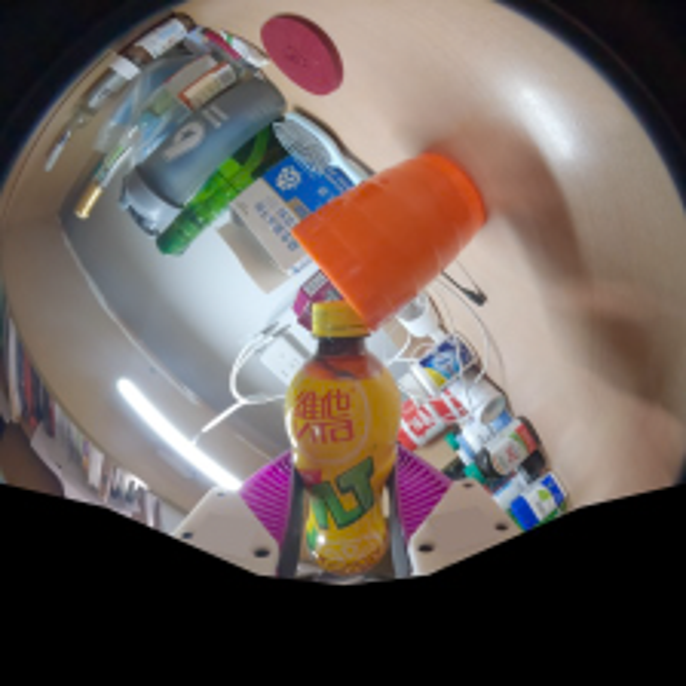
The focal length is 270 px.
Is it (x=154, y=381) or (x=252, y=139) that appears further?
(x=154, y=381)

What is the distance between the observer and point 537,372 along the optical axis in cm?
19.6

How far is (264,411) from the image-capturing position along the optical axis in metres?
0.65

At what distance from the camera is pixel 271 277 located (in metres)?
0.31

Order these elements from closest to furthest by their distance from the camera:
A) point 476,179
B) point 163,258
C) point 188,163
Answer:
point 476,179 < point 188,163 < point 163,258

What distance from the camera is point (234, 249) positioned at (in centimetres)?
29.4

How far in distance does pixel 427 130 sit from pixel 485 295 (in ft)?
0.48

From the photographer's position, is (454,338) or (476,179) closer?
(476,179)

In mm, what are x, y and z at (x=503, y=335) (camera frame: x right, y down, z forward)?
(151, -6, 222)

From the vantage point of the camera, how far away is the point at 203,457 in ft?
1.16

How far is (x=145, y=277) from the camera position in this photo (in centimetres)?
50.1

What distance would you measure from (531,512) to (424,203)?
1.374ft

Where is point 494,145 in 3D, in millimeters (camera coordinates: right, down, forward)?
(68, -89, 80)

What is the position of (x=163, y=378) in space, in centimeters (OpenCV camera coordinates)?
(-37.2, 7.5, 45.4)

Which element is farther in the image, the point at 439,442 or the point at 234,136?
the point at 439,442

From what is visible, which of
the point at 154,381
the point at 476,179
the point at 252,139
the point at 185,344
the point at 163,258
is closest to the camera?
the point at 476,179

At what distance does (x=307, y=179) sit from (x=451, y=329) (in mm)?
288

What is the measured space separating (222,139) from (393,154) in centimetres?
18.6

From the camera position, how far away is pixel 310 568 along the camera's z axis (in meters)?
0.38

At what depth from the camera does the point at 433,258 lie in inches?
4.83

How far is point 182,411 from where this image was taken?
0.44 metres

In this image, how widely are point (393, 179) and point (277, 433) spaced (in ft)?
2.23

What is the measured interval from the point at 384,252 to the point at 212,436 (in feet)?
1.79
